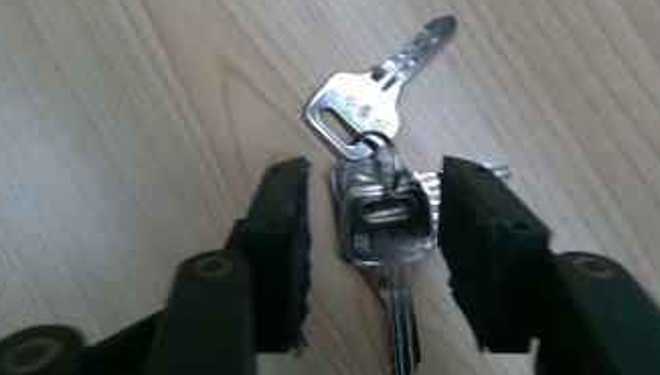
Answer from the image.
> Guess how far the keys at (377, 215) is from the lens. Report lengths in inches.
4.7 in
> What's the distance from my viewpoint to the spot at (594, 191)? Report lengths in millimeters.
126 mm
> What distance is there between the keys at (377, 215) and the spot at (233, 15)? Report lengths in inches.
2.8 in
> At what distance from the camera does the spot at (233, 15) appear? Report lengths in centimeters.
12.6 cm
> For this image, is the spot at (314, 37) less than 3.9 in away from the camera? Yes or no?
No
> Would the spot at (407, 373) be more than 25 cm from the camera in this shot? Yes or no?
No
